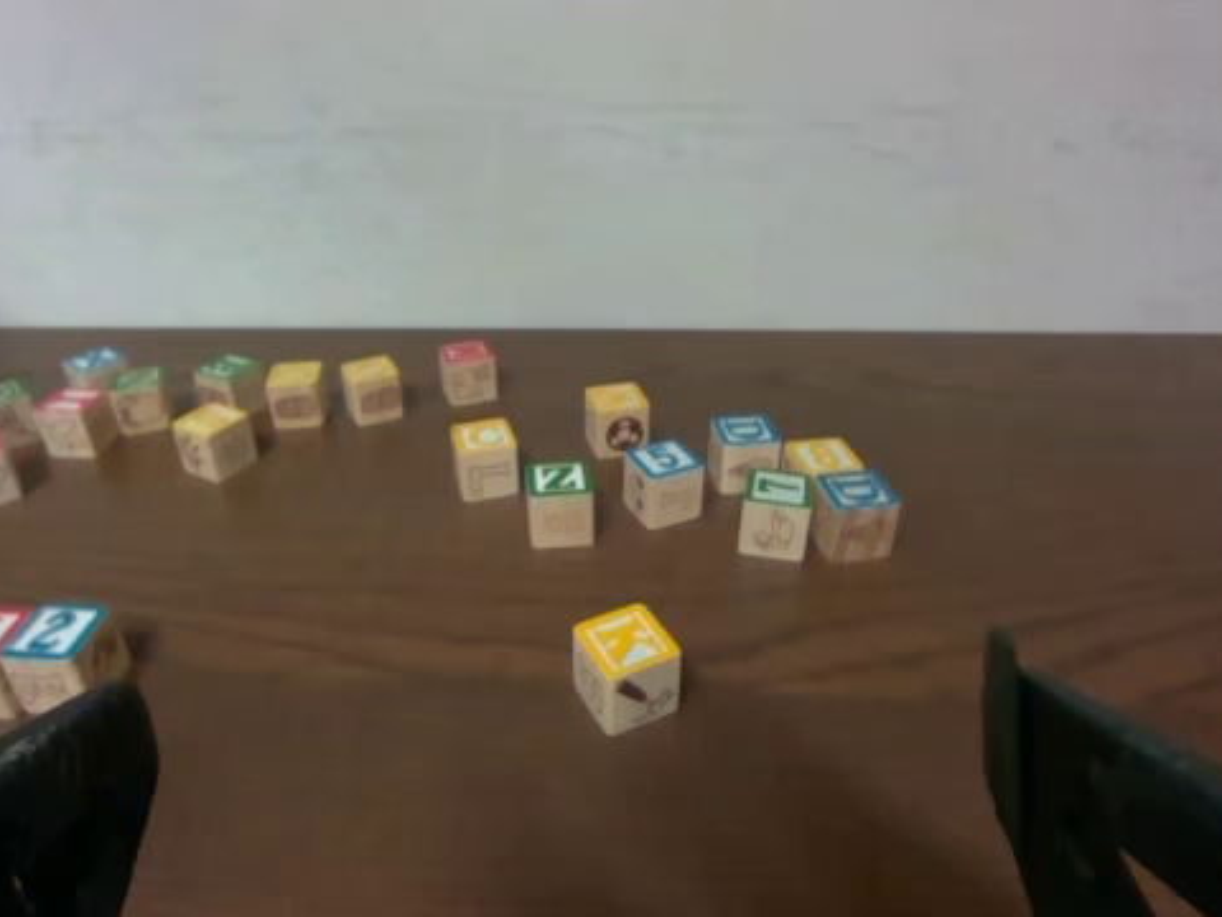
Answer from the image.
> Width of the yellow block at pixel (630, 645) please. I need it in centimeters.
about 2.9cm
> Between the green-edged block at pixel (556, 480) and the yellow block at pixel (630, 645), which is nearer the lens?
the yellow block
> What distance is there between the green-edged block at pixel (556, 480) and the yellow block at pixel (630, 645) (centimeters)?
about 11.3cm
